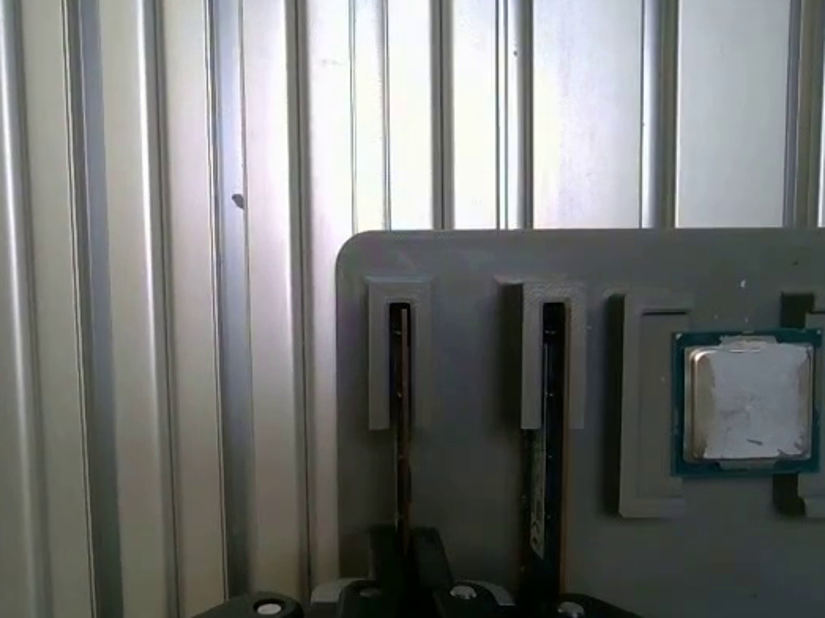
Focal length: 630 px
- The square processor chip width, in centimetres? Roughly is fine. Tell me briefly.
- The square processor chip: about 4cm.
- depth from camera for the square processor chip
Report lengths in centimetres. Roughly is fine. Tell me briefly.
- Its depth is about 16cm.
